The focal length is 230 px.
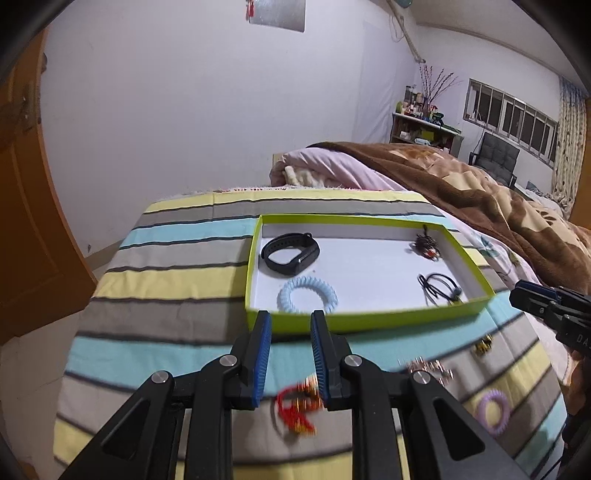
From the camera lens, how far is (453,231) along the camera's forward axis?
34.9cm

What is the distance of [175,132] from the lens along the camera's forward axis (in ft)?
2.98

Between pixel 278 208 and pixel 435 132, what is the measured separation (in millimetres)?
2441

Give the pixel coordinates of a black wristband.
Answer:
[290, 253]

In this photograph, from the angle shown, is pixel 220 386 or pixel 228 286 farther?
pixel 228 286

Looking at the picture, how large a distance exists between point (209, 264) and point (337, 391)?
8.80 inches

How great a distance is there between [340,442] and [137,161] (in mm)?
1257

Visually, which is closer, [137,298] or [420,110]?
[137,298]

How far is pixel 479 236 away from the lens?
0.42 meters

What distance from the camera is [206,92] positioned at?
875mm

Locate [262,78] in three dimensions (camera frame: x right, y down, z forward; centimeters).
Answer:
(-17.7, -103.2, 99.6)

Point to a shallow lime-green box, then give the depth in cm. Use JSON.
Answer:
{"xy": [369, 318], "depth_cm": 17.9}

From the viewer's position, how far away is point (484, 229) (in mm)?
458

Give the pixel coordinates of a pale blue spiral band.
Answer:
[307,294]

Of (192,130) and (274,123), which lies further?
(274,123)

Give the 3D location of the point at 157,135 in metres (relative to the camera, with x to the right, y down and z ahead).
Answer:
(-0.673, -0.606, 0.854)

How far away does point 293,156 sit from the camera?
681 millimetres

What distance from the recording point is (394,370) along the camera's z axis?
0.17 m

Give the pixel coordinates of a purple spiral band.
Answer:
(493, 410)

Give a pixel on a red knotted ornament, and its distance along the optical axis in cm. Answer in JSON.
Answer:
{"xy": [297, 406], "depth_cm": 13.7}

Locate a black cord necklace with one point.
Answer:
(440,290)

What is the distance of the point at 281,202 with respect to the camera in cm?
37.8

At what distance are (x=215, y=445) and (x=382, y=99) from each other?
2.43m
